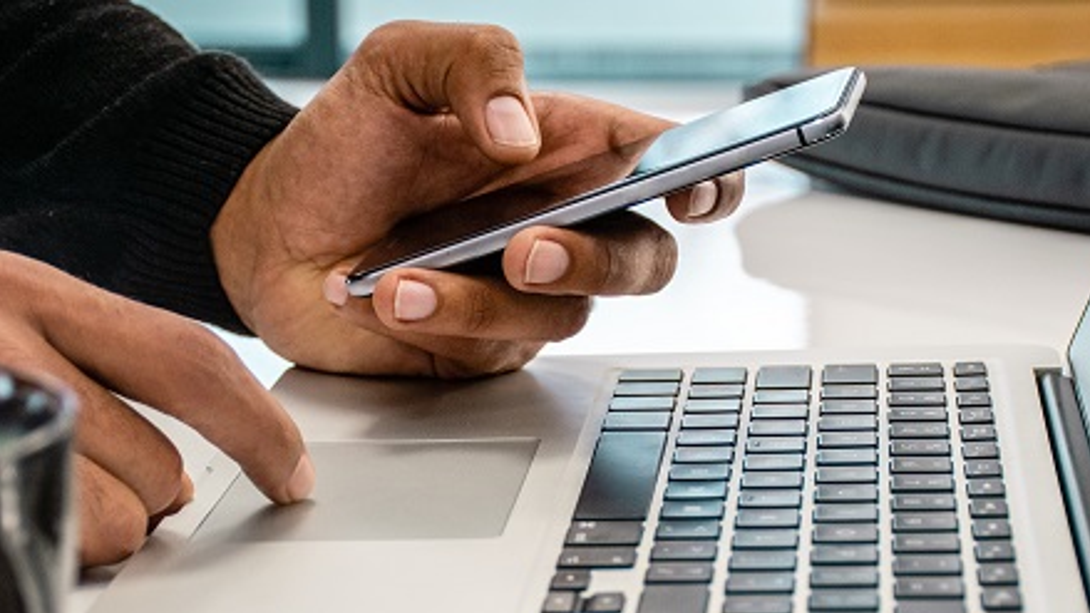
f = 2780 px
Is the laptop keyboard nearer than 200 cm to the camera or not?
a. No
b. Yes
b
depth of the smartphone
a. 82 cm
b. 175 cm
a
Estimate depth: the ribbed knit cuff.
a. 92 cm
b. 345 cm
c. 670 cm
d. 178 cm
a
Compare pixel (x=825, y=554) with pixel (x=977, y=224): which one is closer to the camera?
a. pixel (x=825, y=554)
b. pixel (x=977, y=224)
a
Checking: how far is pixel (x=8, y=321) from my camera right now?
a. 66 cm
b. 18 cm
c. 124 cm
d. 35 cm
a
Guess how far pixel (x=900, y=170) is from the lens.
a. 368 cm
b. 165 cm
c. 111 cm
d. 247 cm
c
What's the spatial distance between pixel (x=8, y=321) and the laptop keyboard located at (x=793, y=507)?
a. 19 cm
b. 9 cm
a
